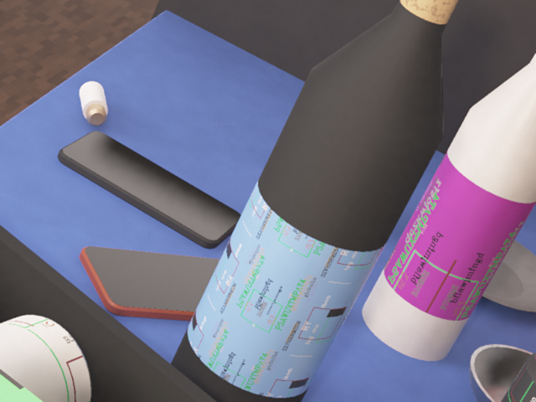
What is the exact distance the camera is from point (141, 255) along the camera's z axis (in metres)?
1.04

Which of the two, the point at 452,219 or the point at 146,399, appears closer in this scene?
the point at 146,399

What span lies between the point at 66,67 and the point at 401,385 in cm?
183.7

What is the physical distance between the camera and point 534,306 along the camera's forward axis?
4.046ft

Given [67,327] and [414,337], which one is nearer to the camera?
[67,327]

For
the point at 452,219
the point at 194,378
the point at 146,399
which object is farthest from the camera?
the point at 452,219

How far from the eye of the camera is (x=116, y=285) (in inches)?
39.17

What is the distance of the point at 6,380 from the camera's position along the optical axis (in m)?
0.39

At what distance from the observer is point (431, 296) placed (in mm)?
1072

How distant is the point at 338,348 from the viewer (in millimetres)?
1063

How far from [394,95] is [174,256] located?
30.5 centimetres

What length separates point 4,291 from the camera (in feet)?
2.82

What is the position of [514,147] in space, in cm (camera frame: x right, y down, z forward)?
(17.5, -3.8, 101.7)

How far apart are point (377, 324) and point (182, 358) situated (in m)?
0.23

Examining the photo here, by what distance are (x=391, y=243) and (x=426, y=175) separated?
183 millimetres

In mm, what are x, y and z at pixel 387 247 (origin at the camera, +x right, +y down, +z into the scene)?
(104, 40, 1243)

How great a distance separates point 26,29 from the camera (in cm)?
285.4
